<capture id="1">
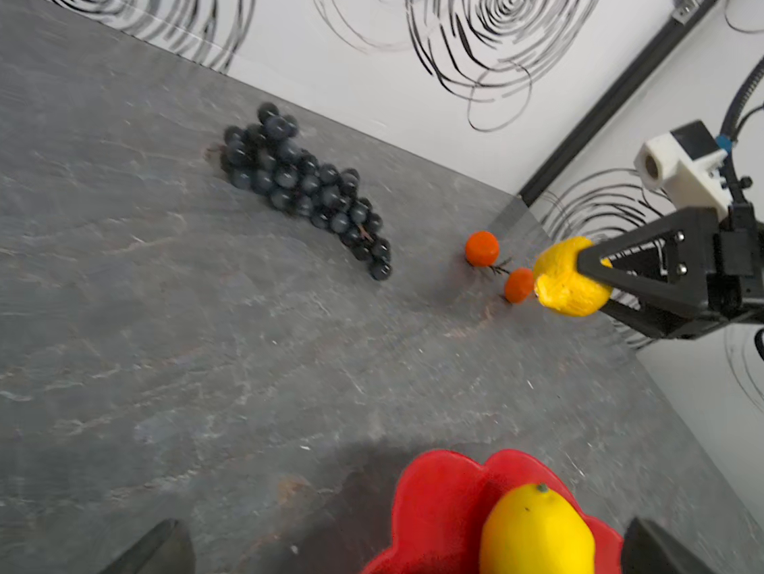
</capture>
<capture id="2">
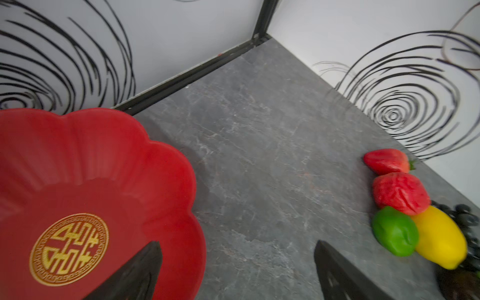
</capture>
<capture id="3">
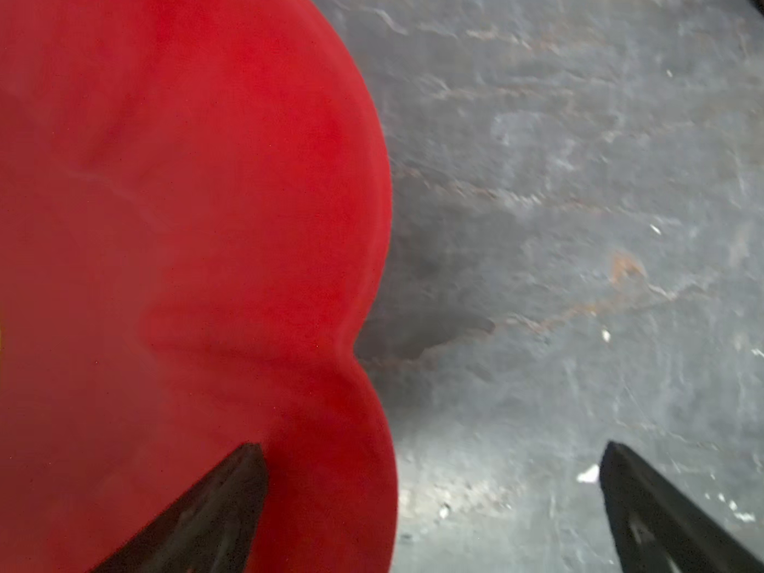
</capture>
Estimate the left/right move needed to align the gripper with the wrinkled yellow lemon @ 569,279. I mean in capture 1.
right 0.116 metres
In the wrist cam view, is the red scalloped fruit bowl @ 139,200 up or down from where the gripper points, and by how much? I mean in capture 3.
up 0.052 metres
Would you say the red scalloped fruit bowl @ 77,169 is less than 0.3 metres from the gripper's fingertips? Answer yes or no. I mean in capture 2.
yes
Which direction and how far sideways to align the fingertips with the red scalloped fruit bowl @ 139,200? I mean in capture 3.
left 0.083 metres
